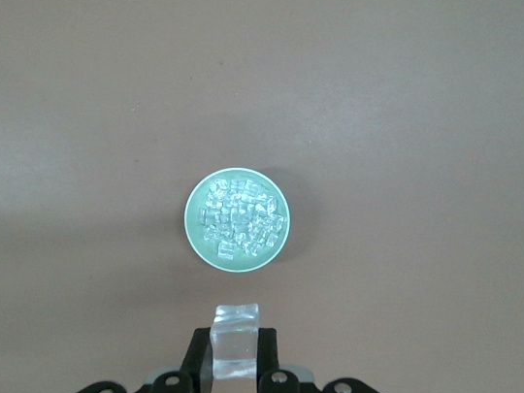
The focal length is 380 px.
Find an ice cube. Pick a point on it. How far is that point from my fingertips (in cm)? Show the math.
Where the fingertips would meet: pixel (234, 348), depth ≈ 16.4 cm
Ice cube: pixel (235, 340), depth ≈ 14.4 cm
Ahead = object depth - fingertip depth = 14.4 - 16.4 = -2.0 cm
Right of the fingertips ≈ 0.2 cm
Down from the fingertips ≈ -1.0 cm
Distance = √(ahead² + right² + down²) = √((-2.0)² + 0.2² + (-1.0)²) = 2.2 cm
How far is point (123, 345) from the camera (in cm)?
56.5
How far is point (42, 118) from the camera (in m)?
0.52
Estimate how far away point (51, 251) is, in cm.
55.0
